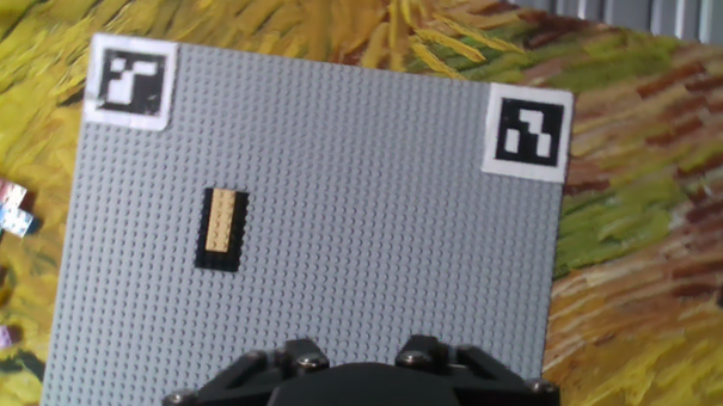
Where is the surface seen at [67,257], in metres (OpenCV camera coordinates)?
(-0.229, 0.042, 0.428)

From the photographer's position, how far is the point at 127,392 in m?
0.425

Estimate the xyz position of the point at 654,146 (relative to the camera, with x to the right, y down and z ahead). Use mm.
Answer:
(232, -45, 425)

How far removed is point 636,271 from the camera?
42.3 cm

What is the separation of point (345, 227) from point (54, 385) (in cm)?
25.6

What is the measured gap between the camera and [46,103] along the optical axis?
1.418 feet

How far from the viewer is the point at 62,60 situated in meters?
0.433

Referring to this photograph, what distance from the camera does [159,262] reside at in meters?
0.428

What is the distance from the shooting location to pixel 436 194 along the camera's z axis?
42.6cm

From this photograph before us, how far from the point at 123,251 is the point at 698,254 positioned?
0.451 m

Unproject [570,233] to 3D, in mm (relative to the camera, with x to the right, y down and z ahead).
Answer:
(165, 24, 424)

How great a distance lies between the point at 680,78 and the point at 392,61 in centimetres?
22.9

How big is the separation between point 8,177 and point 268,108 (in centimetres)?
21.0

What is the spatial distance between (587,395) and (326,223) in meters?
0.243

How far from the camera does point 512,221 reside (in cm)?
42.5

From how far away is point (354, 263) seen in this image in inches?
16.71

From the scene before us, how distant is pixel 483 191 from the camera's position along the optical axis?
426 mm

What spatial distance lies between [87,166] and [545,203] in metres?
0.361
